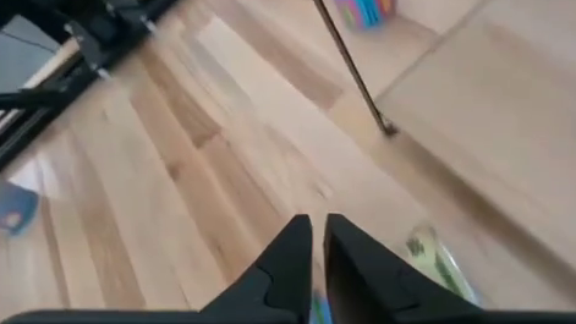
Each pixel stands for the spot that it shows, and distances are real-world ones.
how far apart the point at [127, 259] and the point at [290, 215]
A rough figure will do. Tell me briefly.
approx 20 centimeters
How far apart are the point at [497, 229] and the point at [184, 160] in real space, point to point? A rough figure will do. Tell me briefly.
Just about 33 centimeters.
Tell me if the point at [290, 215] is nearer to the camera than 61 centimeters. Return a boolean.
true
Estimate the distance between the camera and the point at [509, 201]. A rough figure will do. Tell me briefly.
25 centimeters from the camera.
Estimate depth: the point at [184, 160]. A rough figure will do. Answer in a sentence.
Its depth is about 47 centimeters.
hey which is further back, the point at [127, 259] or the point at [563, 169]
Tell me briefly.
The point at [127, 259].
